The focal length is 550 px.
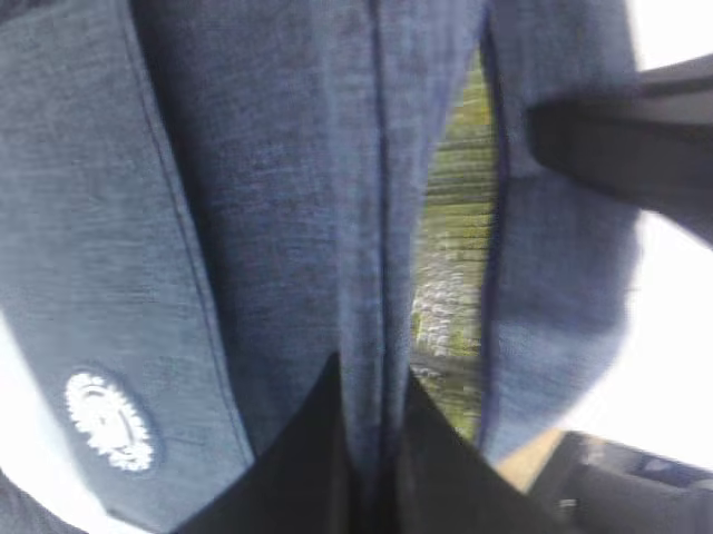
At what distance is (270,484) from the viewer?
71mm

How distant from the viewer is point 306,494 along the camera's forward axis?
6.9 centimetres

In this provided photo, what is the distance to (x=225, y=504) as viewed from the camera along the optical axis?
0.067 metres

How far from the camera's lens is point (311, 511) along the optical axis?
65 millimetres

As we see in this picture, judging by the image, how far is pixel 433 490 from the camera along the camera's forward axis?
70 millimetres

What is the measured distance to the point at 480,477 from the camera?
0.073 m

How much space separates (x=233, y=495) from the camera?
0.225ft

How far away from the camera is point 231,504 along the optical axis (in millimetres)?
67

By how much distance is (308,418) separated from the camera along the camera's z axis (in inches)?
3.50
